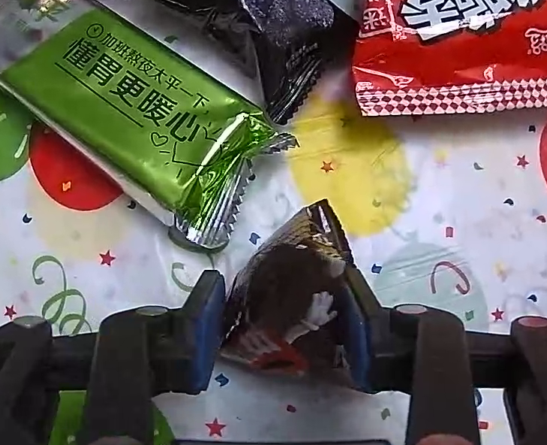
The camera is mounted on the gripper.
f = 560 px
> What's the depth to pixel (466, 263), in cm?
19.3 cm
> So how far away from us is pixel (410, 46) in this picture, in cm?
18.2 cm
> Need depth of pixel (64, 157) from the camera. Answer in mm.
190 mm
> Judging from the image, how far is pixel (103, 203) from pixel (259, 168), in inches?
2.2 in
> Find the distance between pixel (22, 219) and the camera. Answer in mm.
183 mm
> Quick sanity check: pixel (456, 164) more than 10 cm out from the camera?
yes
